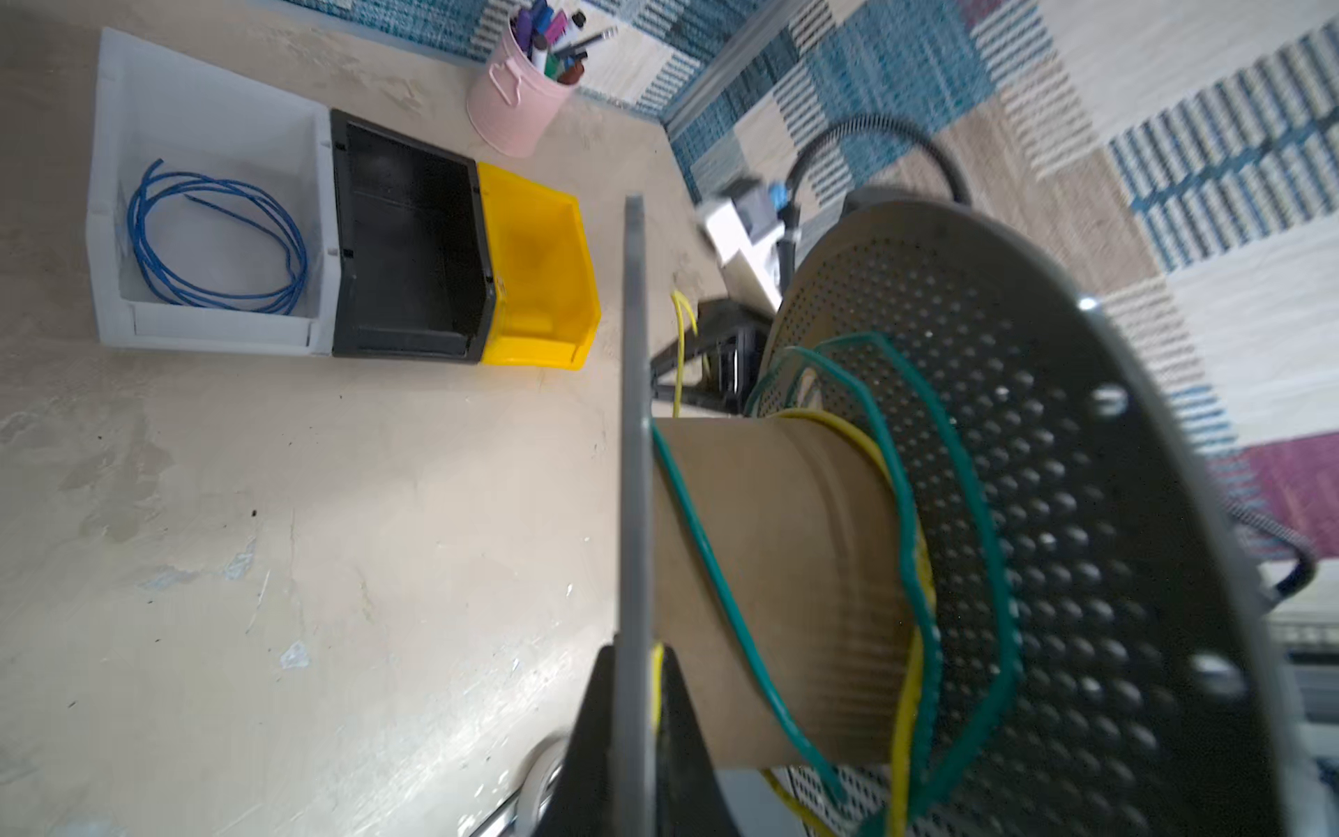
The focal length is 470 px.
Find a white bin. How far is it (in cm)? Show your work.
Pixel: (183, 111)
Edges: (206, 350), (226, 71)
Apparent span = sqrt((226 - 206)^2 + (350 - 71)^2) = 280 px
True span: about 18.7 cm
Depth = focal length * true span / apparent span = 470 * 18.7 / 280 = 31.4 cm
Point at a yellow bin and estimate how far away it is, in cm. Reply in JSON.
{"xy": [546, 315], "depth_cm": 55.9}
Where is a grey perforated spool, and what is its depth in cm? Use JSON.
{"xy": [1081, 765], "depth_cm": 6.4}
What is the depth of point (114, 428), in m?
0.30
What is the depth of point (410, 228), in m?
0.47
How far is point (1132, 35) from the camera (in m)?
0.52
